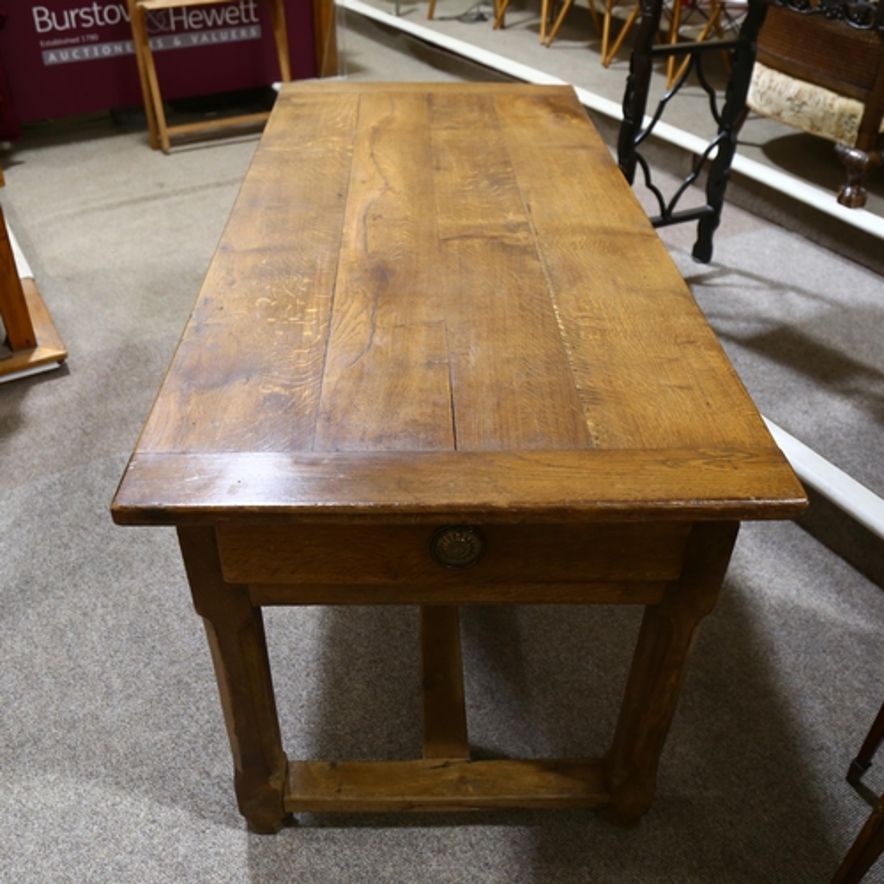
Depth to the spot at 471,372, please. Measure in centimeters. Its depth is about 179 cm.
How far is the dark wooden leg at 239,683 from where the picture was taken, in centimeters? Somewhere near 184 cm.
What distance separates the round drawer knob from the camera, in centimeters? Looks like 164 cm.
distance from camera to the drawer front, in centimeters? 165 cm.
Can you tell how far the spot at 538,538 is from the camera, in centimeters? The depth is 166 cm.
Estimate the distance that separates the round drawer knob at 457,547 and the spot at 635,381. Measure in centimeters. approx 35 cm
